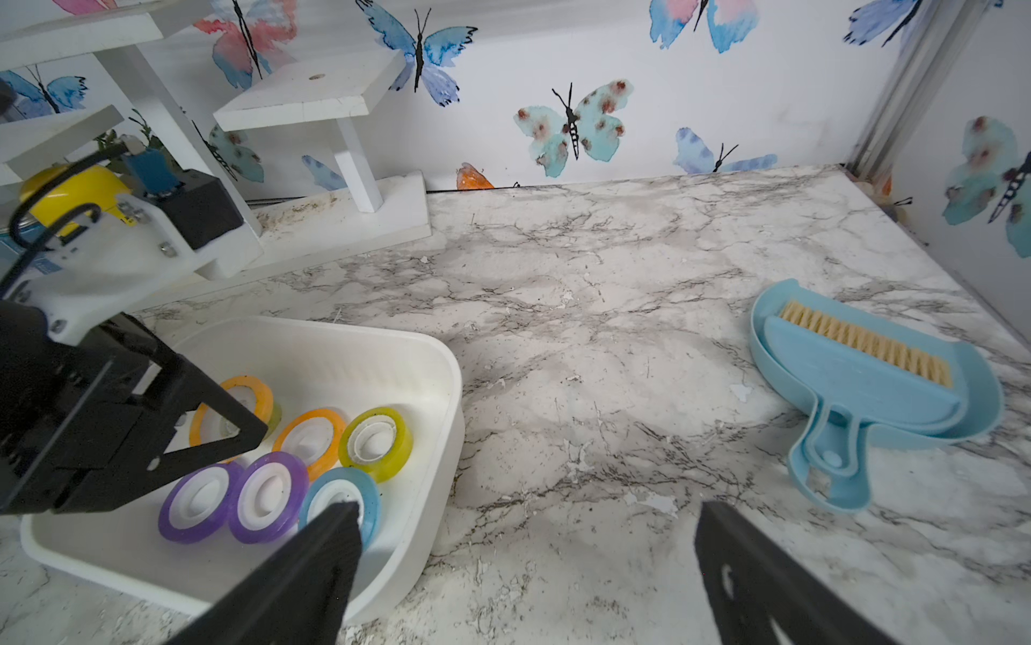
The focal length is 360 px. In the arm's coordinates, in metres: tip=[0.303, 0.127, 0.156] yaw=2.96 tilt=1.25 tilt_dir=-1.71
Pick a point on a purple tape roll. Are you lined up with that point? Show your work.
Purple tape roll: pixel (259, 522)
Where the gripper would land if lowered straight down: (549, 620)
Error right in the image ≈ -0.193 m
Error up in the image ≈ 0.048 m
Image right, in the arm's axes = (cos(yaw), sin(yaw)) = (cos(2.96), sin(2.96)) = (-0.984, 0.181)
Image up, in the arm's axes = (-sin(yaw), cos(yaw)) = (-0.181, -0.984)
Move = error right × image right + error up × image up = -0.193 × (-0.984, 0.181) + 0.048 × (-0.181, -0.984) = (0.181, -0.082) m
Target = tip + move = (0.303, 0.127) + (0.181, -0.082) = (0.484, 0.045) m
Distance to move = √(0.181² + (-0.082)²) = 0.199 m
Lined up (within 0.02 m)? 0.199 ≥ 0.02, so no
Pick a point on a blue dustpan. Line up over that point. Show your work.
Blue dustpan: pixel (932, 417)
Where the gripper would land if lowered straight down: (549, 620)
Error right in the image ≈ 0.246 m
Error up in the image ≈ 0.091 m
Image right, in the arm's axes = (cos(yaw), sin(yaw)) = (cos(2.96), sin(2.96)) = (-0.984, 0.181)
Image up, in the arm's axes = (-sin(yaw), cos(yaw)) = (-0.181, -0.984)
Move = error right × image right + error up × image up = 0.246 × (-0.984, 0.181) + 0.091 × (-0.181, -0.984) = (-0.259, -0.045) m
Target = tip + move = (0.303, 0.127) + (-0.259, -0.045) = (0.044, 0.082) m
Distance to move = √((-0.259)² + (-0.045)²) = 0.263 m
Lined up to begin with (within 0.02 m)? 0.263 ≥ 0.02, so no
